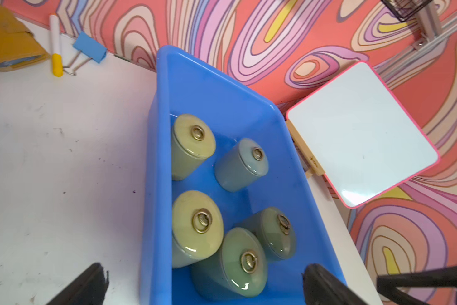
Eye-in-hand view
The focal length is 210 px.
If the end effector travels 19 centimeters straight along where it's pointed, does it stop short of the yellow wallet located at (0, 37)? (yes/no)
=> Yes.
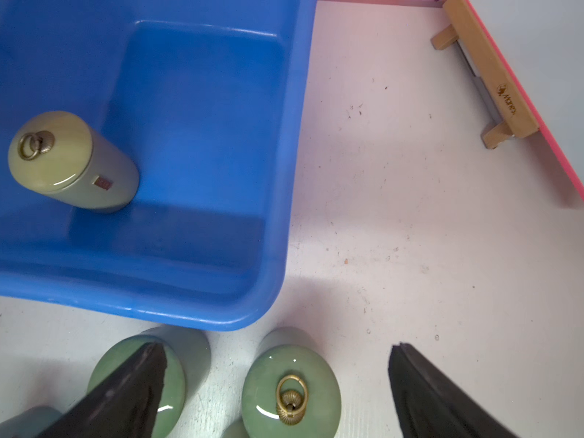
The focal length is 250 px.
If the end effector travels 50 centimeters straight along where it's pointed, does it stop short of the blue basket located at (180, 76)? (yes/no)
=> No.
